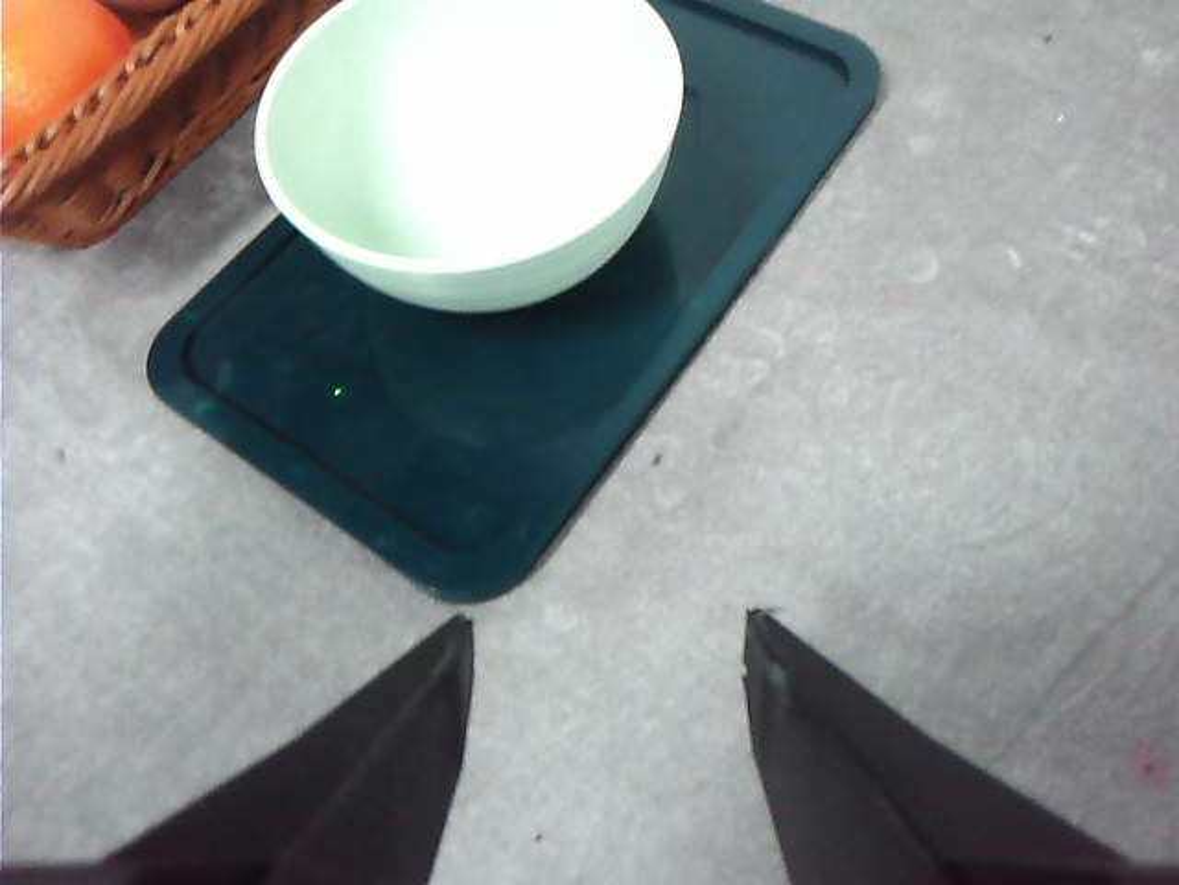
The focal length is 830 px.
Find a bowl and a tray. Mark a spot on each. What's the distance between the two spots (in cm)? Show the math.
Bowl: pixel (470, 144), depth ≈ 31.4 cm
Tray: pixel (553, 445), depth ≈ 27.0 cm
Difference in the image plane ≈ 11.8 cm
Depth difference = 31.4 − 27.0 = 4.4 cm
Straight-line distance = √(difference in the image plane² + depth difference²) = √(11.8² + 4.4²) = 12.6 cm
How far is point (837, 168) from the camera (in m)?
0.314
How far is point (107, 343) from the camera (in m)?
0.305
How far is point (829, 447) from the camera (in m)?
0.267
